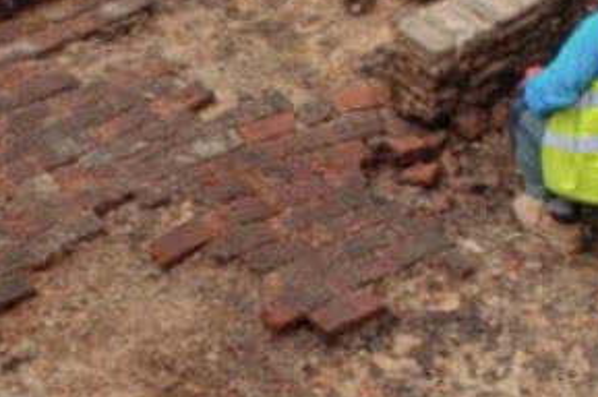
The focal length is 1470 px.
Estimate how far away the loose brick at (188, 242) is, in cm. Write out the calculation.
Edges: (152, 261), (219, 221)
Actual size ≈ 29.1 cm
Size in the image = √((219 − 152)² + (261 − 221)²) = 78 px
Depth = focal length × actual size ÷ size in the image = 1470 × 29.1 ÷ 78 = 548.4 cm
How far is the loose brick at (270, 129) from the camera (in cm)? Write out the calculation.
Edges: (241, 137), (295, 118)
Actual size ≈ 23.6 cm
Size in the image = √((295 − 241)² + (137 − 118)²) = 57 px
Depth = focal length × actual size ÷ size in the image = 1470 × 23.6 ÷ 57 = 608.6 cm
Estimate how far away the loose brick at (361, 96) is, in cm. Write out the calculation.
Edges: (333, 99), (389, 91)
Actual size ≈ 23.8 cm
Size in the image = √((389 − 333)² + (99 − 91)²) = 57 px
Depth = focal length × actual size ÷ size in the image = 1470 × 23.8 ÷ 57 = 613.8 cm
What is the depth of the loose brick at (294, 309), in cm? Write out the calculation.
Edges: (260, 317), (337, 289)
Actual size ≈ 28.7 cm
Size in the image = √((337 − 260)² + (317 − 289)²) = 82 px
Depth = focal length × actual size ÷ size in the image = 1470 × 28.7 ÷ 82 = 514.5 cm
